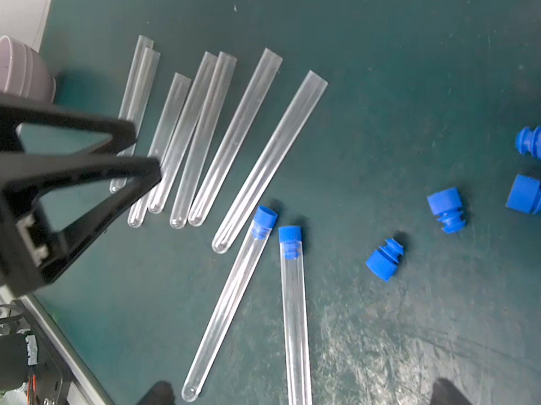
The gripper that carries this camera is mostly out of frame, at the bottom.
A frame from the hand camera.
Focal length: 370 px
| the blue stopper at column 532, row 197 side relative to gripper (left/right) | Right |
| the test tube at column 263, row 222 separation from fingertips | 18 cm |
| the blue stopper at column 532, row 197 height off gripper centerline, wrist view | Up by 1 cm |
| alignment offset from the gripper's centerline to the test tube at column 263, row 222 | Left by 2 cm and down by 5 cm |
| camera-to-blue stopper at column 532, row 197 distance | 17 cm |
